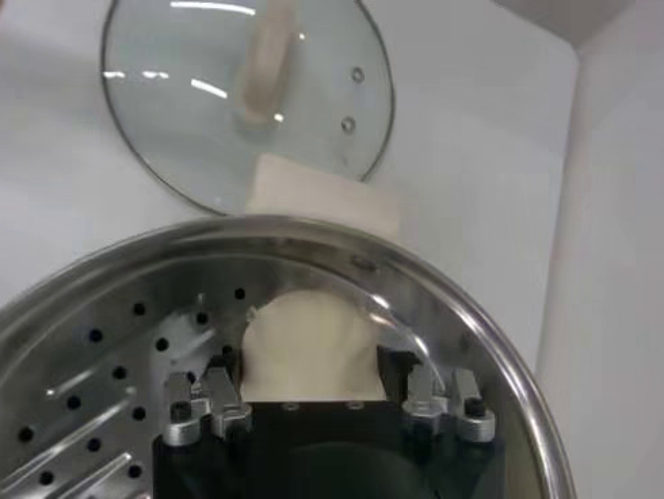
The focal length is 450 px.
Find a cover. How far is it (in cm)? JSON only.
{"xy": [248, 90], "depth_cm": 38.9}
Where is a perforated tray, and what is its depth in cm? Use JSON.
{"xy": [87, 393], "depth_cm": 22.5}
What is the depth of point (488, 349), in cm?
24.4
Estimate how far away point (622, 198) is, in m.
0.466
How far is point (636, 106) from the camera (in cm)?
48.0
